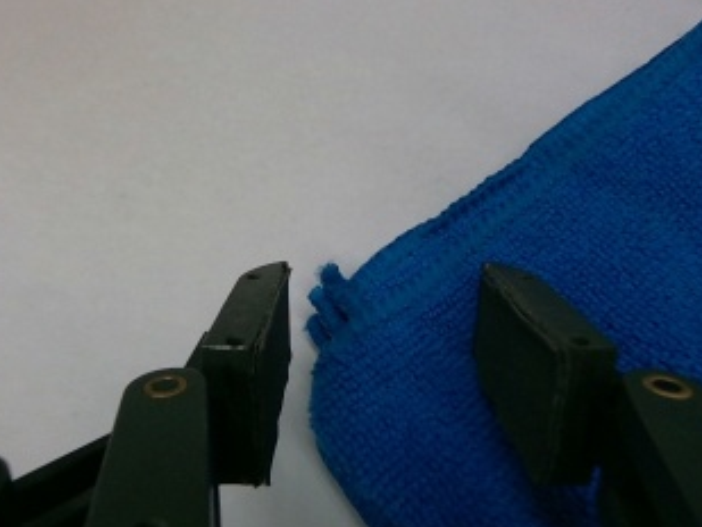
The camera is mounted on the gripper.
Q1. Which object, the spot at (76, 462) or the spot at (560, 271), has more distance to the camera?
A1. Of the spot at (76, 462) and the spot at (560, 271), the one farther from the camera is the spot at (560, 271).

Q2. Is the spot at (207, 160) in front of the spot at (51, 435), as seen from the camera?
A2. No

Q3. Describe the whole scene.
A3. A blue cloth with a stitched edge lies on a plain, pale surface. Two black gripper fingers reach in from the bottom, with one over the cloth and the other to the left of its frayed corner.

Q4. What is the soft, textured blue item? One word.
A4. Cloth

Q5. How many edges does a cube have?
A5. A cube has 12 edges.

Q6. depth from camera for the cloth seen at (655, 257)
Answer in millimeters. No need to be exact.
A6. The cloth seen at (655, 257) lies at roughly 98 millimetres from the camera.

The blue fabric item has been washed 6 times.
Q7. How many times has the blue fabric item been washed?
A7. It has been washed 6 times.

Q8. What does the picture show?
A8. The picture shows a black gripper open around the corner of a blue cloth on a pale surface.

